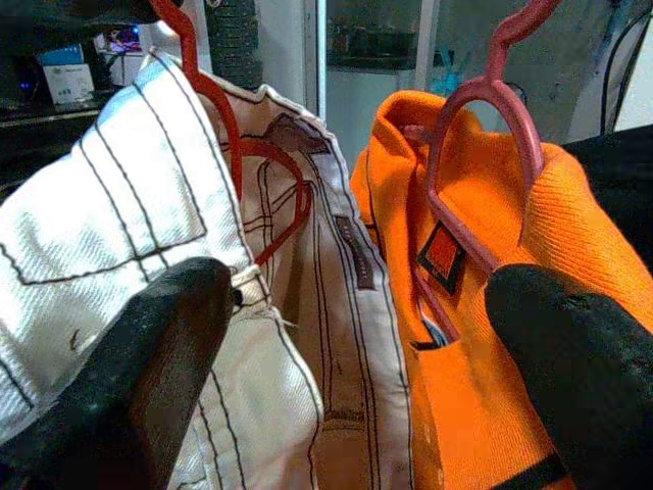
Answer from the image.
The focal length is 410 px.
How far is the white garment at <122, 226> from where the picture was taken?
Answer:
~4.2 in
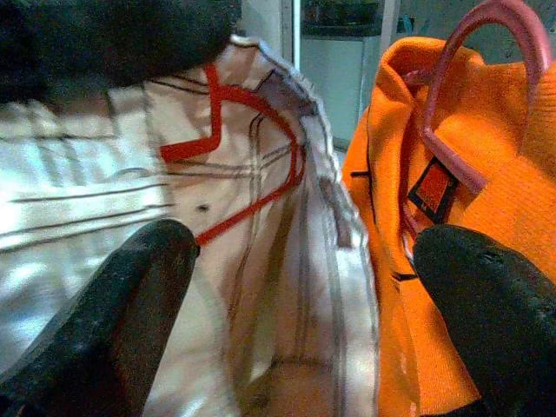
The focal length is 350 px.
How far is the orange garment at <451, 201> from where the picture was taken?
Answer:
~6.7 in
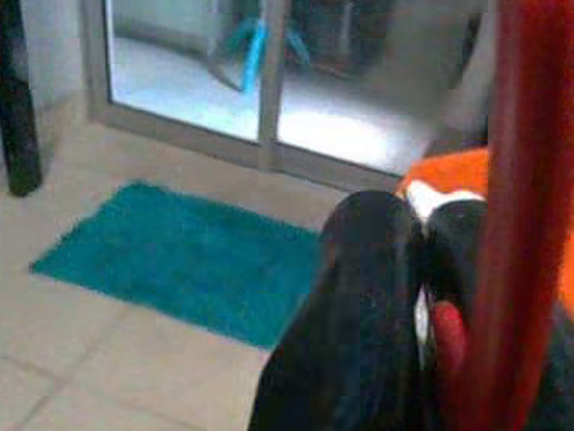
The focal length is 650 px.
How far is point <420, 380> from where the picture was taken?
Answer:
~2.5 in
